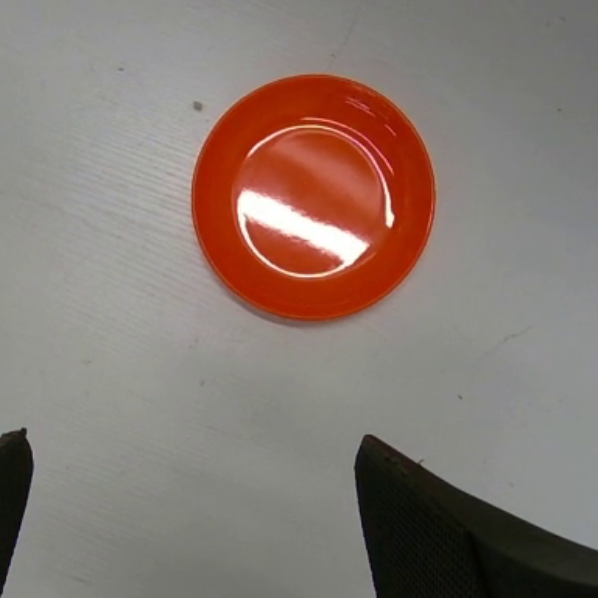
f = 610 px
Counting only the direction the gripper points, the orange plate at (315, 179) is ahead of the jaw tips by 0.27m.
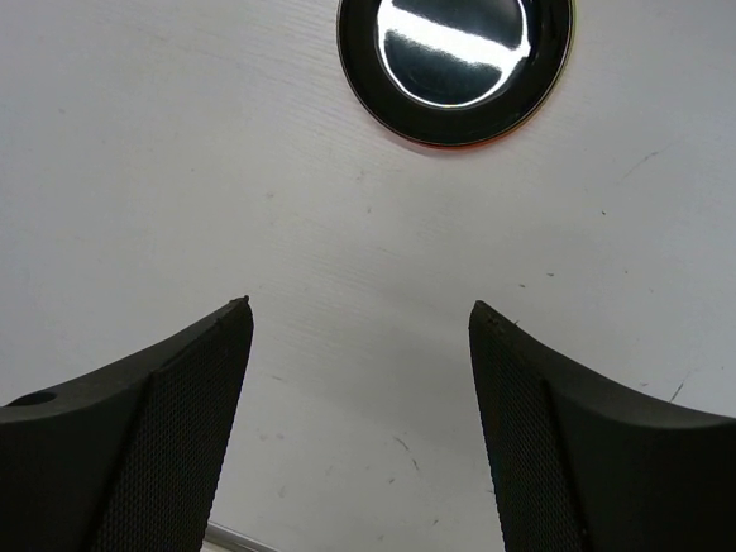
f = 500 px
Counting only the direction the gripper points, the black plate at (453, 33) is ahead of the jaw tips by 0.25m.
